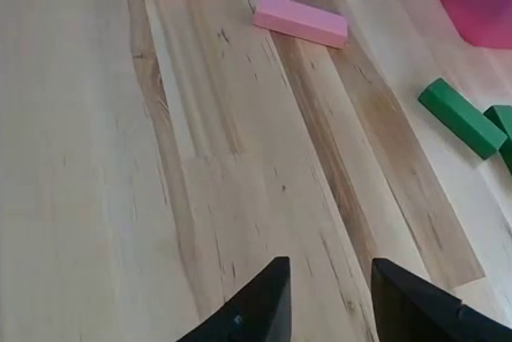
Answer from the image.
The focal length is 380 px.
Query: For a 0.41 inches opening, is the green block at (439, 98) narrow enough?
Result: no
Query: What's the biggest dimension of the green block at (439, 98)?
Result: about 2.9 inches
